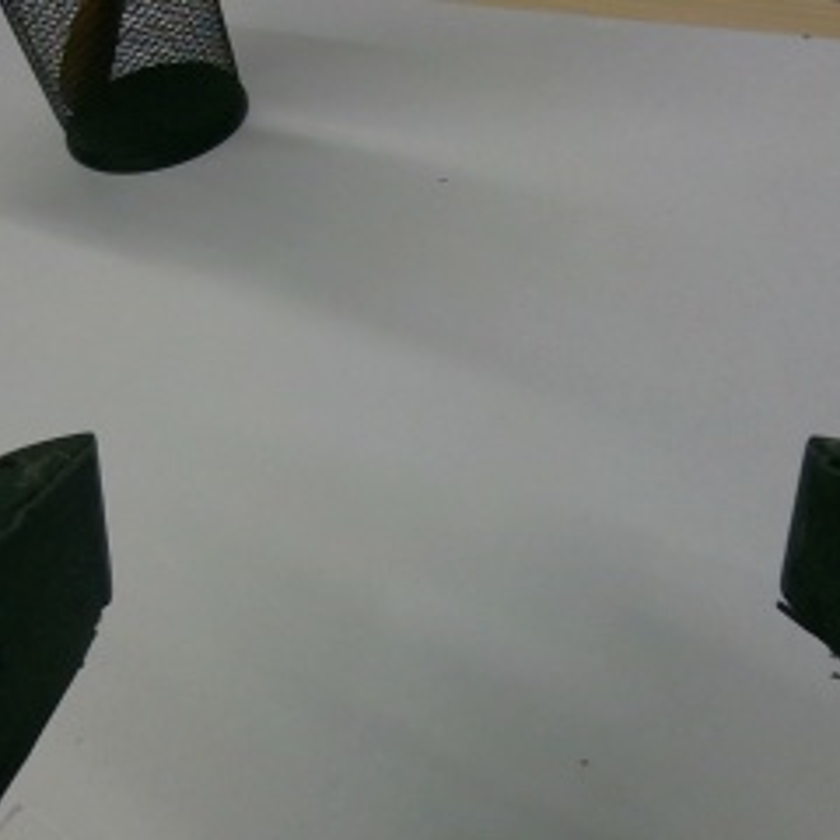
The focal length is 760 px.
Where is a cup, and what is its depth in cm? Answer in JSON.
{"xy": [134, 82], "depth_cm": 29.2}
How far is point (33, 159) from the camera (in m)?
0.34
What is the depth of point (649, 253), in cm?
24.9
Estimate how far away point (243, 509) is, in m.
0.20
